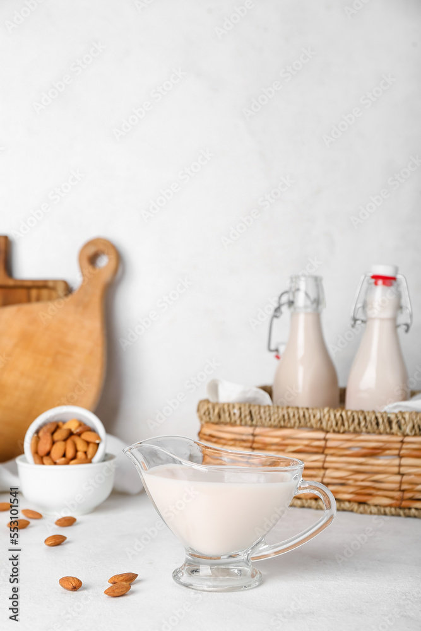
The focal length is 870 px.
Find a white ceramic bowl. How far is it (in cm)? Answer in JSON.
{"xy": [67, 485], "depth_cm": 88.3}
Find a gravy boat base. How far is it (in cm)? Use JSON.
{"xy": [216, 573], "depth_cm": 71.4}
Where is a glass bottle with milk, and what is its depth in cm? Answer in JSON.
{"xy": [379, 341], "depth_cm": 94.5}
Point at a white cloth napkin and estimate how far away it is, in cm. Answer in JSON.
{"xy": [236, 393], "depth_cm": 95.2}
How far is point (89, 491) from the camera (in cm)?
88.9
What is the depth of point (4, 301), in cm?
110.3
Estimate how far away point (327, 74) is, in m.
1.097
